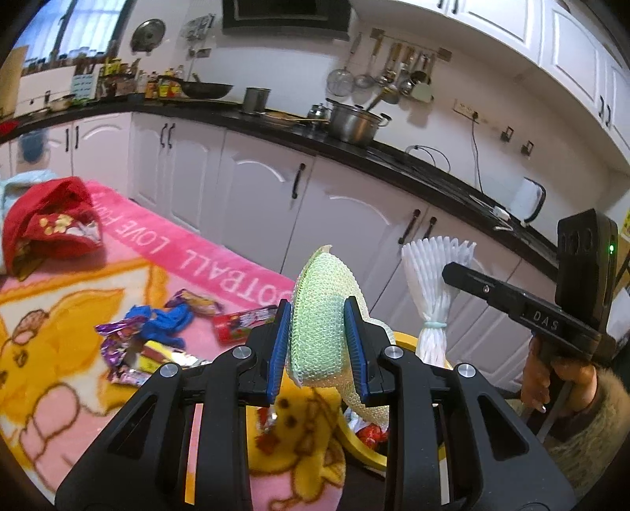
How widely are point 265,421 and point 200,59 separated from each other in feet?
6.870

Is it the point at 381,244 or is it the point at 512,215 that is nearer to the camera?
the point at 381,244

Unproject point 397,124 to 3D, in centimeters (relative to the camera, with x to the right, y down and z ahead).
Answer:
(41.9, -64.1, 106.6)

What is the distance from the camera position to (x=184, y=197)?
1053mm

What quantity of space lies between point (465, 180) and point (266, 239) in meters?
1.022

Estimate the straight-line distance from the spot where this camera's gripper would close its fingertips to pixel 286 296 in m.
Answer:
0.249

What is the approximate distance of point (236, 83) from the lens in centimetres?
124.4

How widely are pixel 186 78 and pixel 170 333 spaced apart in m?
1.924

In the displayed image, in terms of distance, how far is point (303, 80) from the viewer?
1120mm

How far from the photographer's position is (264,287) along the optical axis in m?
0.375

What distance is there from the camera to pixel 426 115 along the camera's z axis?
3.250ft

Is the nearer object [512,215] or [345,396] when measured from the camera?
[345,396]

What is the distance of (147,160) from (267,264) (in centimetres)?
95.3

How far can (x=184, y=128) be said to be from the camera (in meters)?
0.892

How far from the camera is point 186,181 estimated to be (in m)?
1.008

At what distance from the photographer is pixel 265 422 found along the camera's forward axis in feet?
0.600

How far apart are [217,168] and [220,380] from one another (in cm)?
99.8

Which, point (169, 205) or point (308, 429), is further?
point (169, 205)

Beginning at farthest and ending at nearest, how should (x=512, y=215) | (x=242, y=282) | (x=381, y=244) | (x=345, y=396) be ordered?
1. (x=512, y=215)
2. (x=381, y=244)
3. (x=242, y=282)
4. (x=345, y=396)

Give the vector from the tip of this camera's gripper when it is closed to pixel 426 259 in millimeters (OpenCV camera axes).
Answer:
(89, -27, 50)

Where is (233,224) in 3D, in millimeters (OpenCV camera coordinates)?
(-350, -110, 994)

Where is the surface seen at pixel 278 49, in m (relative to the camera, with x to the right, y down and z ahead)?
(-0.220, -1.209, 1.077)

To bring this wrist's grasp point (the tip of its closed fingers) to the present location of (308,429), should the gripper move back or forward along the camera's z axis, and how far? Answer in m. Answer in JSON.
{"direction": "forward", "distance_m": 0.073}

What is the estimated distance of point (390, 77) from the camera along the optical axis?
0.957 m

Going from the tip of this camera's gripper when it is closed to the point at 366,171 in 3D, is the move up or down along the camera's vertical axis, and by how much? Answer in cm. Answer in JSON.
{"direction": "up", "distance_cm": 27.0}

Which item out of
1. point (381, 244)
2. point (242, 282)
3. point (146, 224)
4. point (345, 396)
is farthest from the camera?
point (381, 244)

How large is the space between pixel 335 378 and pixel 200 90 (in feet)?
4.485
